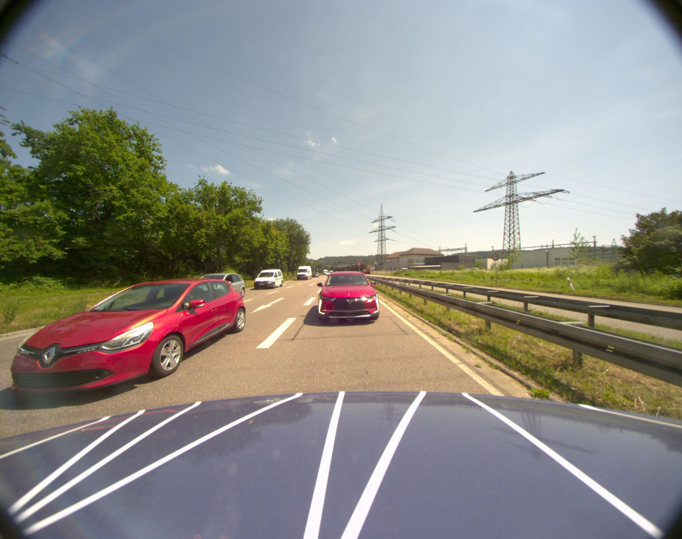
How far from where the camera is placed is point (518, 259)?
3853cm

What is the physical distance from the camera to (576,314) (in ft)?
18.9

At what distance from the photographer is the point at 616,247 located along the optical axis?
76.7 ft

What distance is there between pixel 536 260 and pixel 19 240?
5223 centimetres

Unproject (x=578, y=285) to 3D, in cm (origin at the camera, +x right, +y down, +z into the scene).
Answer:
(1783, 105, 1811)

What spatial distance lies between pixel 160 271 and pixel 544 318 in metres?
37.7

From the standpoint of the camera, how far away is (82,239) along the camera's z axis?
55.8ft

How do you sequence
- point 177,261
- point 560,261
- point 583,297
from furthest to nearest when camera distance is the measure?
point 560,261 > point 177,261 > point 583,297

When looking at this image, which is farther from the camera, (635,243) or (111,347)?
(635,243)

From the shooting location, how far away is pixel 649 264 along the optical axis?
18.7m

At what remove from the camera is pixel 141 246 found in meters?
27.7

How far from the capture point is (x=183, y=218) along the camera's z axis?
20425mm

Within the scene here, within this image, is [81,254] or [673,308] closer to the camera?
[673,308]

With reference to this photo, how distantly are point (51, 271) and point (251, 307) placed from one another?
18.9 m

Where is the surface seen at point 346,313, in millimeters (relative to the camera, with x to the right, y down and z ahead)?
(103, 1171, 6763)

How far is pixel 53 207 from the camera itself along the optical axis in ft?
51.6

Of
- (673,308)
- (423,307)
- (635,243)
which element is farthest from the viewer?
(635,243)

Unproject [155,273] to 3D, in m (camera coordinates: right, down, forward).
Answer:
(-22.74, 0.16, 29.15)

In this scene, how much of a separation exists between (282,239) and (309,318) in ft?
122

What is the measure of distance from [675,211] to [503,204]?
37.9m

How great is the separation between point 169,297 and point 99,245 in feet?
67.2

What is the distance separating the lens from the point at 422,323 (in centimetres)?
695

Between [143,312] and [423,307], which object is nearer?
[143,312]
